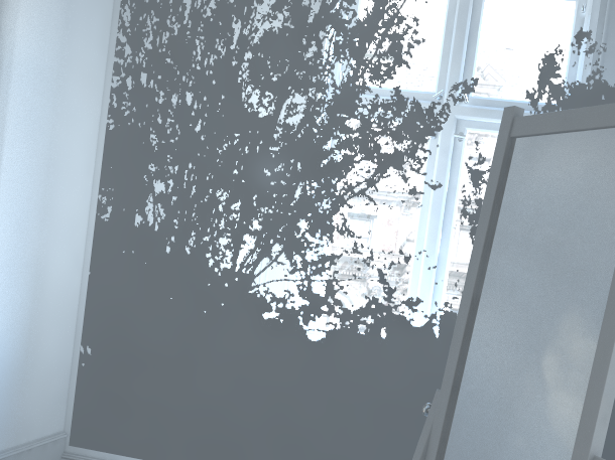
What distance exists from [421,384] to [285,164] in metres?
0.93

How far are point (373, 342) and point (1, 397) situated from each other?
1507 mm

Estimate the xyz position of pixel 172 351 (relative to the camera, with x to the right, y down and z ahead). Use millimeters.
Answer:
(-500, 455, 3340)

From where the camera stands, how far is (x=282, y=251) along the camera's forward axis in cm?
324

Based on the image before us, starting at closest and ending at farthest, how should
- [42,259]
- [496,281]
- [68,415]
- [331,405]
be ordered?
[496,281]
[331,405]
[42,259]
[68,415]

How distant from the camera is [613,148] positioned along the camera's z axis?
1482 millimetres

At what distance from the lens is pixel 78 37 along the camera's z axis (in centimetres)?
380

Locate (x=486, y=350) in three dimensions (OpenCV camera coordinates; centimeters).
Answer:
(34, 23, 170)

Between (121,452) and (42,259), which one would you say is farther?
(42,259)

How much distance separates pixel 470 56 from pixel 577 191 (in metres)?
2.28

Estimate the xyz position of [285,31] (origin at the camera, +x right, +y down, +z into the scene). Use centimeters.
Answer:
(-8, -71, 328)

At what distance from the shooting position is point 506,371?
162 centimetres

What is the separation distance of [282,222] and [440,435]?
62.6 inches

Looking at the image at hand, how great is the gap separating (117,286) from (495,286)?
6.59ft

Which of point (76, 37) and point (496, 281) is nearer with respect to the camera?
point (496, 281)

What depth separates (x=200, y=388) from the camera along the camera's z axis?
10.8 feet

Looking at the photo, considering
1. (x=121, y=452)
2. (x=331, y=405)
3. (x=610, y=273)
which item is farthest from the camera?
(x=121, y=452)

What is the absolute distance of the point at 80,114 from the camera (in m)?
3.88

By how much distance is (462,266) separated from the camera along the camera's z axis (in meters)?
3.71

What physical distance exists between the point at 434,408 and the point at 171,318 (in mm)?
1713

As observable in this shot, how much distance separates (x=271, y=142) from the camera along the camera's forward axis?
10.7 ft

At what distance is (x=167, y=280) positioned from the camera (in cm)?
336
